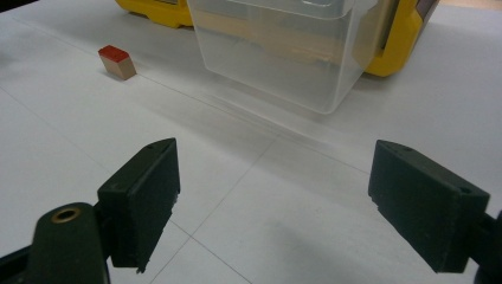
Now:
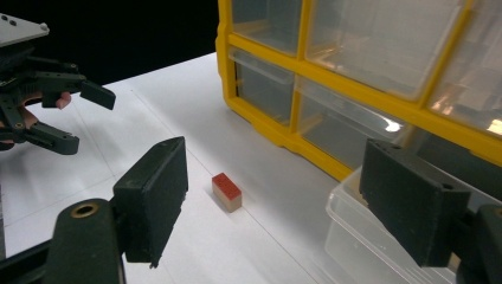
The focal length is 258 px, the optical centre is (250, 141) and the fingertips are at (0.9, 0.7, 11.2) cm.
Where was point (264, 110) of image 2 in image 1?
out of view
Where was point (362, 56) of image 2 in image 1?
out of view
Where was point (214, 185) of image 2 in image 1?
[102, 57]
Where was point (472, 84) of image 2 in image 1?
out of view
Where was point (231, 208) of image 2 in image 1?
[124, 75]
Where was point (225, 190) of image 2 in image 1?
[110, 56]
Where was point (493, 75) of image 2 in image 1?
out of view
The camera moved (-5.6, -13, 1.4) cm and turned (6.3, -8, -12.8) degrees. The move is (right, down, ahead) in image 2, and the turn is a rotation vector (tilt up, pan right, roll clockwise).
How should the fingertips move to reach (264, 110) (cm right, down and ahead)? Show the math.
Same point in image 1: out of view, so can't triangulate
Depth ≈ 36.0 cm
Right of the camera = (x - centre x) × depth / focal length = (264 - 250) × 36.0 / 258 = 2.0 cm
Down from the camera = (y - centre y) × depth / focal length = (110 - 141) × 36.0 / 258 = -4.3 cm
Offset = (right, down, depth) - fingertips = (2.0, -4.3, 36.0) - (0.9, 0.7, 11.2) = (1.1, -5.0, 24.8) cm
Would closing now pinch that exact spot? no
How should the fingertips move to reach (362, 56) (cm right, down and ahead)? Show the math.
Same point in image 1: out of view, so can't triangulate
Depth ≈ 21.5 cm
Right of the camera = (x - centre x) × depth / focal length = (362 - 250) × 21.5 / 258 = 9.3 cm
Down from the camera = (y - centre y) × depth / focal length = (56 - 141) × 21.5 / 258 = -7.1 cm
Offset = (right, down, depth) - fingertips = (9.3, -7.1, 21.5) - (0.9, 0.7, 11.2) = (8.4, -7.8, 10.3) cm
Would closing now pinch that exact spot? no
